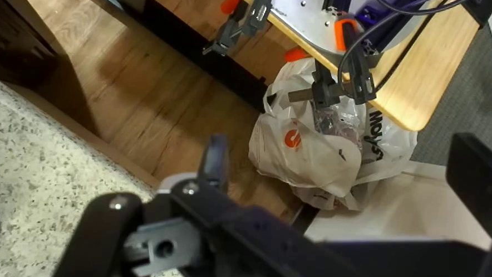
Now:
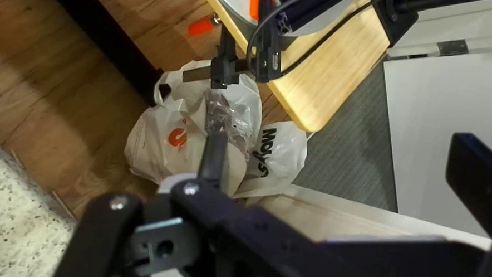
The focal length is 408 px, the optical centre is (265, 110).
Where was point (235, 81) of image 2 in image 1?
[336, 101]
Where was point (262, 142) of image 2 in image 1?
[371, 125]
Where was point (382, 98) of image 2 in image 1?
[490, 46]
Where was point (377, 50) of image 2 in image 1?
[467, 36]
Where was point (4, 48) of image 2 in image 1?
[137, 93]
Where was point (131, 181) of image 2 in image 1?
[259, 181]
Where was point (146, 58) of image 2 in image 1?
[248, 71]
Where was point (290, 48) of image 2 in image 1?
[379, 63]
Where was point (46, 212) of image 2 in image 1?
hidden
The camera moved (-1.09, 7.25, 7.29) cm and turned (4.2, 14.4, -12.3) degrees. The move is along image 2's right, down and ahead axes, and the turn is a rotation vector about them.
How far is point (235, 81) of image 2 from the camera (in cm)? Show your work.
Same point in image 1: (336, 101)
Lens distortion: small
Corrected for the turn = (336, 101) rotated by (-4.2, -14.4, 12.3) degrees = (231, 135)
Disparity in y = 135 − 81 = 54 px
Pixels from centre = 135 − 110 = 25 px
Depth = (focal length × move down − pixels from centre × move ahead) ÷ disparity = (408 × 7.25 − 25 × 7.29) ÷ 54 = (2958 − 182.25) ÷ 54 = 2775.75 ÷ 54 = 51.4 cm
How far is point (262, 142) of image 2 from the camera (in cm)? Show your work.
Same point in image 1: (371, 125)
Lens distortion: small
Corrected for the turn = (371, 125) rotated by (-4.2, -14.4, 12.3) degrees = (259, 165)
Disparity in y = 165 − 142 = 23 px
Pixels from centre = 165 − 110 = 55 px
Depth = (focal length × move down − pixels from centre × move ahead) ÷ disparity = (408 × 7.25 − 55 × 7.29) ÷ 23 = (2958 − 400.95) ÷ 23 = 2557.05 ÷ 23 = 111.2 cm
